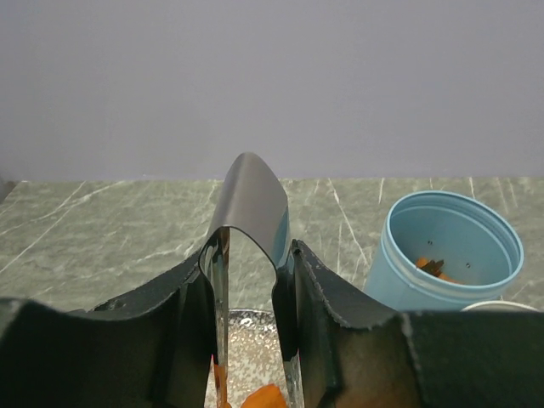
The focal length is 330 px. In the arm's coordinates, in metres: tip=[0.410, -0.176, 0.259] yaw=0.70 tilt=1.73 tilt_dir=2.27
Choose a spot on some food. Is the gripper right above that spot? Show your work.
Food: at (265, 394)
Where the gripper would land: below the picture
Offset right in the picture ≈ 0.004 m
Offset up in the picture ≈ 0.011 m
Picture right, in the arm's axes = (cos(yaw), sin(yaw)) = (cos(0.70), sin(0.70)) = (0.765, 0.644)
Picture up, in the arm's axes = (-sin(yaw), cos(yaw)) = (-0.644, 0.765)
Move = offset right × picture right + offset up × picture up = 0.004 × (0.765, 0.644) + 0.011 × (-0.644, 0.765) = (-0.004, 0.011) m
Goal = tip + move = (0.410, -0.176) + (-0.004, 0.011) = (0.406, -0.165) m
Length of the move = √((-0.004)² + 0.011²) = 0.012 m
Lined up (within 0.02 m)? 0.012 < 0.02, so yes
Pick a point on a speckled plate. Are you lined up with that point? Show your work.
Speckled plate: at (256, 367)
Where the gripper would land: below the picture
Offset right in the picture ≈ -0.006 m
Offset up in the picture ≈ 0.042 m
Picture right, in the arm's axes = (cos(yaw), sin(yaw)) = (cos(0.70), sin(0.70)) = (0.765, 0.644)
Picture up, in the arm's axes = (-sin(yaw), cos(yaw)) = (-0.644, 0.765)
Move = offset right × picture right + offset up × picture up = -0.006 × (0.765, 0.644) + 0.042 × (-0.644, 0.765) = (-0.032, 0.028) m
Goal = tip + move = (0.410, -0.176) + (-0.032, 0.028) = (0.378, -0.148) m
Length of the move = √((-0.032)² + 0.028²) = 0.043 m
Lined up (within 0.02 m)? 0.043 ≥ 0.02, so no
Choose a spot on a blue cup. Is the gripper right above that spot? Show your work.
Blue cup: at (437, 225)
Where the gripper would land: below the picture
Offset right in the picture ≈ 0.173 m
Offset up in the picture ≈ 0.138 m
Picture right, in the arm's axes = (cos(yaw), sin(yaw)) = (cos(0.70), sin(0.70)) = (0.765, 0.644)
Picture up, in the arm's axes = (-sin(yaw), cos(yaw)) = (-0.644, 0.765)
Move = offset right × picture right + offset up × picture up = 0.173 × (0.765, 0.644) + 0.138 × (-0.644, 0.765) = (0.043, 0.217) m
Goal = tip + move = (0.410, -0.176) + (0.043, 0.217) = (0.453, 0.041) m
Length of the move = √(0.043² + 0.217²) = 0.221 m
Lined up (within 0.02 m)? 0.221 ≥ 0.02, so no
